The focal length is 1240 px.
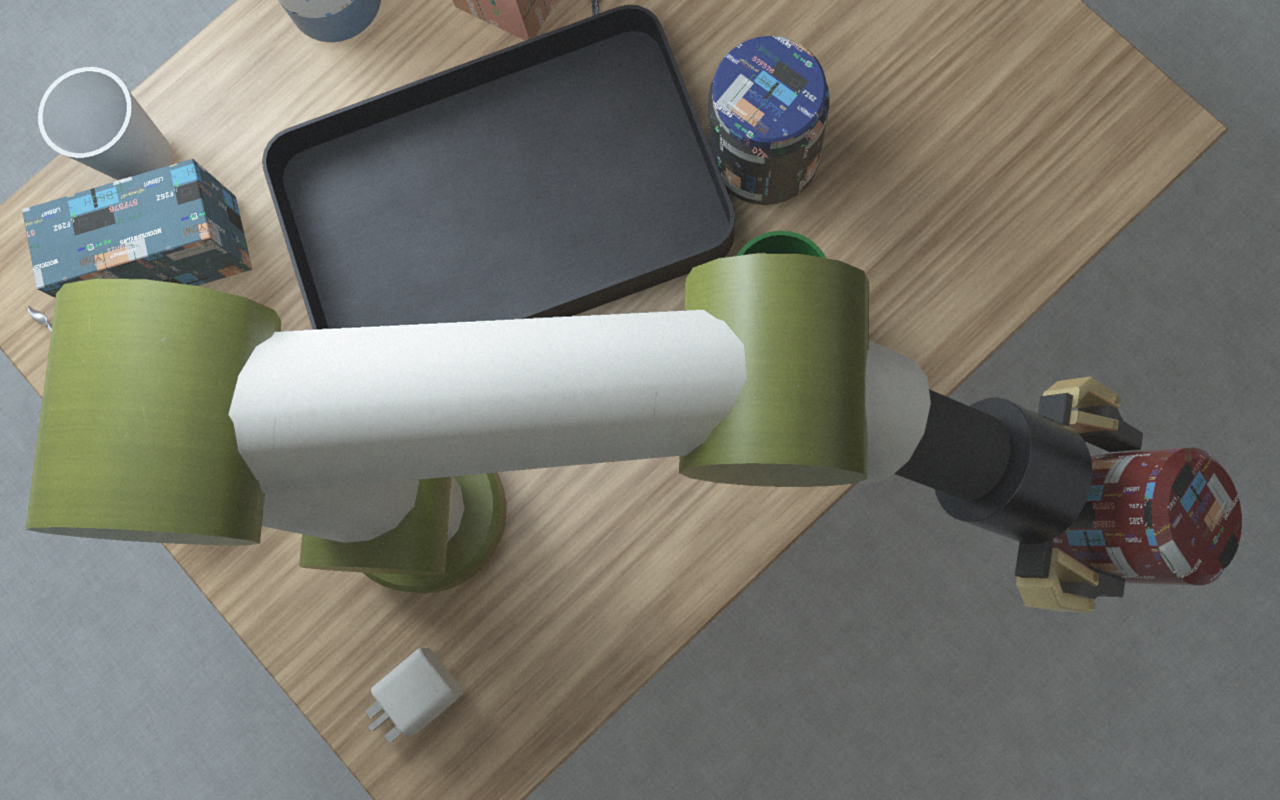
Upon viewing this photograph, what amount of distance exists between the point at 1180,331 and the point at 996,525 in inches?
38.68

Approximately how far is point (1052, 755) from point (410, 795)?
86.0 cm

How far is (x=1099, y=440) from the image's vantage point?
0.721 meters

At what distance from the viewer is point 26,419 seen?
1.599 metres

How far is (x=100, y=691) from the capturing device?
1.526m

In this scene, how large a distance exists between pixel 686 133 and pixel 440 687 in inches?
17.51

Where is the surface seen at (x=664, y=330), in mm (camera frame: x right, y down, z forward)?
(11, -32, 561)

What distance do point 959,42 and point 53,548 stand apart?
49.32 inches

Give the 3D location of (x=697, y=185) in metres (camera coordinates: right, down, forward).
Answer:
(0.043, -0.162, 0.932)

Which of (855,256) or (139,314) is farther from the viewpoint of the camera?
(855,256)

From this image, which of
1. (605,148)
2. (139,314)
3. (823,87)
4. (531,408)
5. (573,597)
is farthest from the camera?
(605,148)

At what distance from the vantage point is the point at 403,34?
97.7cm

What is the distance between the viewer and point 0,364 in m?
1.615

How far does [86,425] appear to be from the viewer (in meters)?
0.474

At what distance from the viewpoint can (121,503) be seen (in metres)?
0.467

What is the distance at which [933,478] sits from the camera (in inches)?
25.13

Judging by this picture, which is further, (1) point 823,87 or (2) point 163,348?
(1) point 823,87
